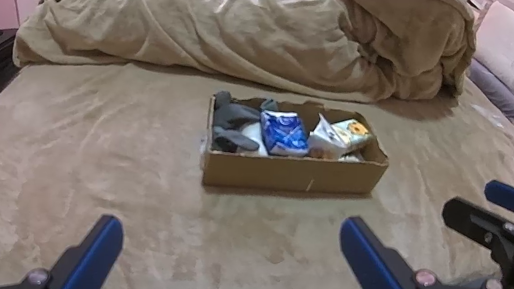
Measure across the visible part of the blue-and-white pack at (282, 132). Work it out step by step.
Real span: about 6.4 cm
Edge pixels: (261, 132), (306, 134)
Span in pixels = sqrt((306 - 261)^2 + (134 - 132)^2) = 45 px
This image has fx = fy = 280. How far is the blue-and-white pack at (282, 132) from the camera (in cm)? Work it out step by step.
Depth = focal length * real span / span in pixels = 280 * 6.4 / 45 = 39.8 cm
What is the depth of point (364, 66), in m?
0.595
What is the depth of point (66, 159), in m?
0.370
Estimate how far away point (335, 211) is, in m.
0.362
